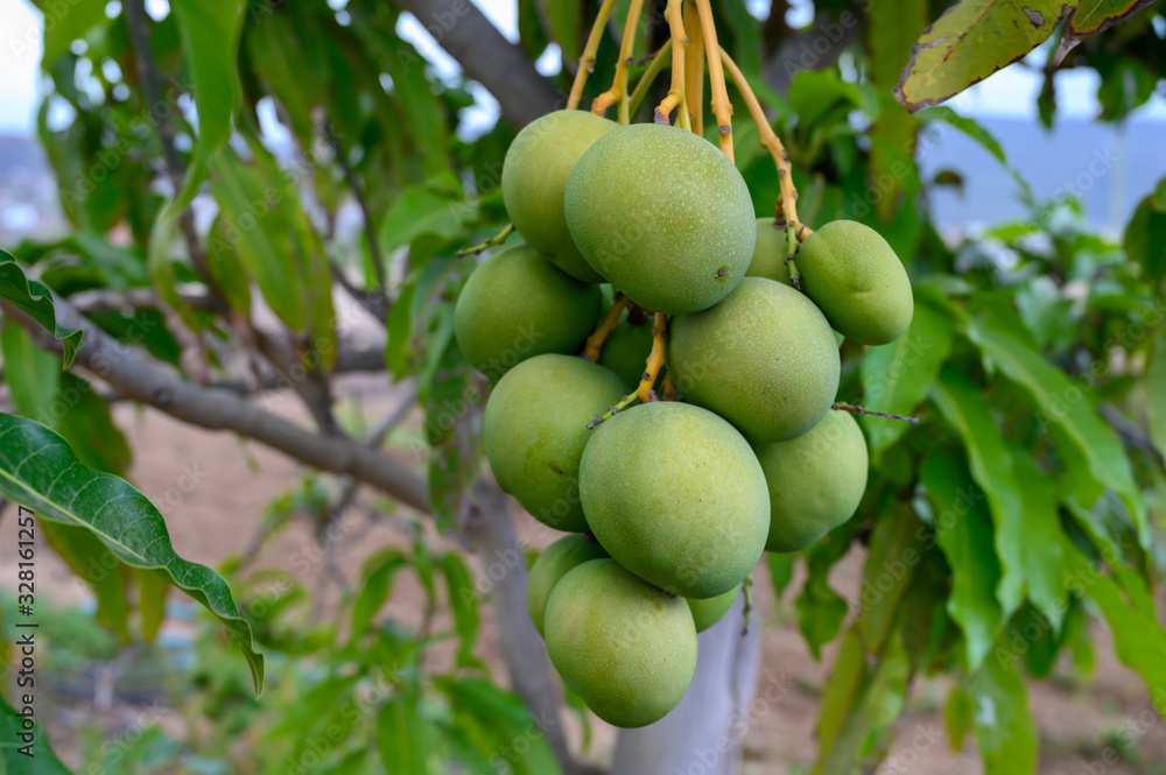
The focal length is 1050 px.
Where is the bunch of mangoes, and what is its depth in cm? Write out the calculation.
Position in the image: (721, 367)
Endpoints: (660, 717), (669, 129)
Span in pixels = √((669 - 660)² + (717 - 129)²) = 588 px
Physical span ≈ 25.3 cm
Depth = focal length · physical span / span in pixels = 1050 · 25.3 / 588 = 45.2 cm
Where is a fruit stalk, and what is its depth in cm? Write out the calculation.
Position in the image: (772, 147)
Endpoints: (723, 49), (805, 238)
Span in pixels = √((805 - 723)² + (238 - 49)²) = 206 px
Physical span ≈ 9.4 cm
Depth = focal length · physical span / span in pixels = 1050 · 9.4 / 206 = 47.9 cm
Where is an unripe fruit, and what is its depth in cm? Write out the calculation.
Position in the image: (675, 497)
Endpoints: (608, 420), (745, 576)
Span in pixels = √((745 - 608)² + (576 - 420)²) = 208 px
Physical span ≈ 8.5 cm
Depth = focal length · physical span / span in pixels = 1050 · 8.5 / 208 = 42.9 cm
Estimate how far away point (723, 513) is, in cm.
42.6
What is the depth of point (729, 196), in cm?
43.9
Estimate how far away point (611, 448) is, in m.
0.435
